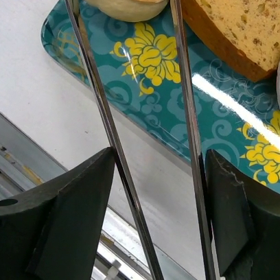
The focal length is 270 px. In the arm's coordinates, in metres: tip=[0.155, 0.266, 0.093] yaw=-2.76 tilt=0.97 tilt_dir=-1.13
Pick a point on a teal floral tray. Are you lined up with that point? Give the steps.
Teal floral tray: at (149, 60)
Where the gripper would land, going straight down: (170, 153)
Offset right in the picture ≈ -0.018 m
Offset up in the picture ≈ 0.077 m
Picture right, in the arm's axes = (cos(yaw), sin(yaw)) = (cos(-2.76), sin(-2.76)) = (-0.928, -0.372)
Picture up, in the arm's axes = (-sin(yaw), cos(yaw)) = (0.372, -0.928)
Move = offset right · picture right + offset up · picture up = -0.018 · (-0.928, -0.372) + 0.077 · (0.372, -0.928) = (0.045, -0.065) m
New position = tip + move = (0.155, 0.266) + (0.045, -0.065) = (0.200, 0.201) m
Length of the move = √(0.045² + (-0.065)²) = 0.079 m
Lined up (within 0.02 m)? 0.079 ≥ 0.02, so no
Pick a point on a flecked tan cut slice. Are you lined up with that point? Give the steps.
Flecked tan cut slice: at (239, 6)
Where the gripper would land, going straight down: (170, 153)
Offset right in the picture ≈ 0.051 m
Offset up in the picture ≈ 0.105 m
Picture right, in the arm's axes = (cos(yaw), sin(yaw)) = (cos(-2.76), sin(-2.76)) = (-0.928, -0.372)
Picture up, in the arm's axes = (-sin(yaw), cos(yaw)) = (0.372, -0.928)
Move = offset right · picture right + offset up · picture up = 0.051 · (-0.928, -0.372) + 0.105 · (0.372, -0.928) = (-0.008, -0.116) m
New position = tip + move = (0.155, 0.266) + (-0.008, -0.116) = (0.147, 0.150) m
Length of the move = √((-0.008)² + (-0.116)²) = 0.116 m
Lined up (within 0.02 m)? 0.116 ≥ 0.02, so no
